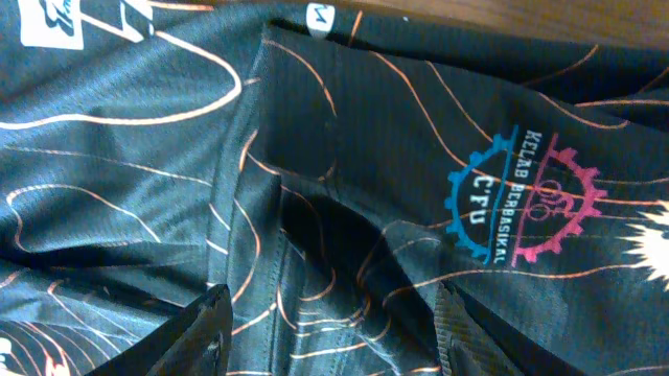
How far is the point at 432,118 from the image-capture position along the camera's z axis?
0.104 m

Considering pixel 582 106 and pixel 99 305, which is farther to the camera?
pixel 99 305

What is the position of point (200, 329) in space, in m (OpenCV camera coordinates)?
(-0.029, 0.032, 0.075)

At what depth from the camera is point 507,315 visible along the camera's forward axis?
12.2cm

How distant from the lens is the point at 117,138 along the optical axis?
0.120 m

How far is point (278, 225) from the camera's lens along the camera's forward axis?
0.389ft

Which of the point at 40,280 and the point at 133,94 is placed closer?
the point at 133,94

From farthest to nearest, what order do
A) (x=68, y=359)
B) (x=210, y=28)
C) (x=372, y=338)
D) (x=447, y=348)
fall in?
1. (x=68, y=359)
2. (x=372, y=338)
3. (x=210, y=28)
4. (x=447, y=348)

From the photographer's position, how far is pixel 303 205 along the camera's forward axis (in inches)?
4.70

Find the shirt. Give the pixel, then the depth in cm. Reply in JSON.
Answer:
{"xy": [345, 157], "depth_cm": 11.0}

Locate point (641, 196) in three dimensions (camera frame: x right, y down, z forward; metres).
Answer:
(0.095, 0.003, 0.103)

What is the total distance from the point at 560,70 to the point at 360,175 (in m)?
0.067

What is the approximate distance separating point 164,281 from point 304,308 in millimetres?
61

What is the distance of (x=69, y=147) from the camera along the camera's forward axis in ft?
0.403

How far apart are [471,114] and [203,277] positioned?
0.115 m

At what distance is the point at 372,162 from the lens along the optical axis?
109 millimetres

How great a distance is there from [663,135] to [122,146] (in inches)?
6.80

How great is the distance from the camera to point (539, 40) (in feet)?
0.318
